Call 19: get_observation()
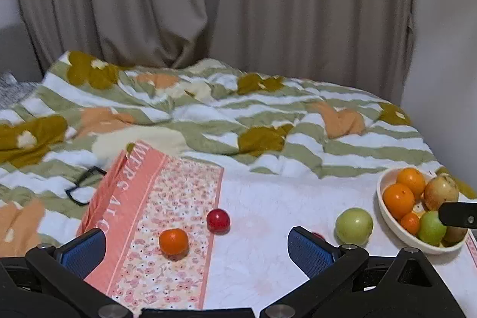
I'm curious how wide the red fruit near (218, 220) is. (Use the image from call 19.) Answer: To fit around the red fruit near (218, 220), the fingers should spread 33 mm.
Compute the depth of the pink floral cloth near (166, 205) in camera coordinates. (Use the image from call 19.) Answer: From where the picture was taken, the pink floral cloth near (166, 205) is about 427 mm away.
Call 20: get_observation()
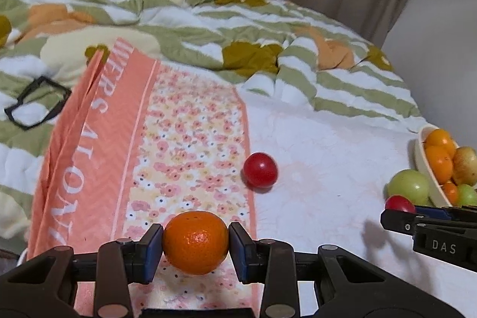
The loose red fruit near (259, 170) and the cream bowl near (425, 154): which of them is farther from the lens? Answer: Out of the loose red fruit near (259, 170) and the cream bowl near (425, 154), the one further from the camera is the cream bowl.
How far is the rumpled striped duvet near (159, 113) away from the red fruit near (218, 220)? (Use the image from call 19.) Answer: Going straight from the rumpled striped duvet near (159, 113) to the red fruit near (218, 220) covers 706 mm.
